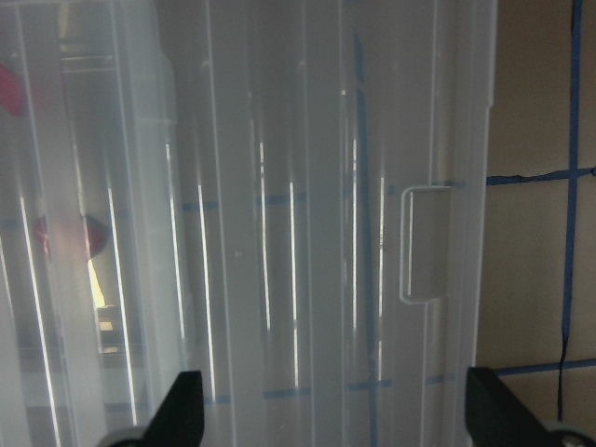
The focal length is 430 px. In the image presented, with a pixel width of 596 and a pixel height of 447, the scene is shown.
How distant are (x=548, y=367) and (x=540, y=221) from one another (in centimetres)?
18.9

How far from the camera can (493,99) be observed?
1.537 ft

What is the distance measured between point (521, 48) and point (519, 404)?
17.66 inches

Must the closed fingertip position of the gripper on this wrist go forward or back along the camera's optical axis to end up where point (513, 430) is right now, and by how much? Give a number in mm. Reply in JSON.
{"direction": "back", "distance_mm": 46}

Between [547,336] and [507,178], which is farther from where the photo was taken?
[547,336]

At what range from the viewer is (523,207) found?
0.494 meters

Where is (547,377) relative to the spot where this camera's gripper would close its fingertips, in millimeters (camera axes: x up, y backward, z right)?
(-137, -379, 295)

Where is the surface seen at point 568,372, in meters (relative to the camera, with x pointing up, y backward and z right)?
(-0.190, -0.538, 0.333)

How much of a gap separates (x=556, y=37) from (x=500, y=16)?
6.7 cm

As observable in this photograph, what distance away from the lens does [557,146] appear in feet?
1.581

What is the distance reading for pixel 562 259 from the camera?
1.667 feet

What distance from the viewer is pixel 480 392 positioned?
13.4 cm

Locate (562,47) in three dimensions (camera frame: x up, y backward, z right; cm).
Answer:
(18.6, -46.1, 28.0)

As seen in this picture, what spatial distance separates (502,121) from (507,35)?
89 millimetres

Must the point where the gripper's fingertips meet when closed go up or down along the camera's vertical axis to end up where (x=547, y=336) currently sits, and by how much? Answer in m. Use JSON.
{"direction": "down", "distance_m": 0.083}

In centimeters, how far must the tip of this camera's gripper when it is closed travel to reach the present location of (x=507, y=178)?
40.9

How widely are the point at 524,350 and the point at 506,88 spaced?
315 millimetres

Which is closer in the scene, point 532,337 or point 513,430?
point 513,430

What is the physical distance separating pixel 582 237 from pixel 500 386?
1.513 ft

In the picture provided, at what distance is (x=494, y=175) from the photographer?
485mm

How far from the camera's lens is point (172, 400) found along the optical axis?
0.407 ft

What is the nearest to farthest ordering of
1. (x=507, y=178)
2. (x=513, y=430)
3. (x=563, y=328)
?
1. (x=513, y=430)
2. (x=507, y=178)
3. (x=563, y=328)

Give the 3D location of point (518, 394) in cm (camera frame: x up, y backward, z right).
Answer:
(-22.0, -54.1, 27.1)

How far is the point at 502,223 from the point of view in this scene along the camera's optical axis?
497 mm

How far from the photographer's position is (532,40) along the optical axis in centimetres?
45.8

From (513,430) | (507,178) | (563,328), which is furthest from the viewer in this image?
(563,328)
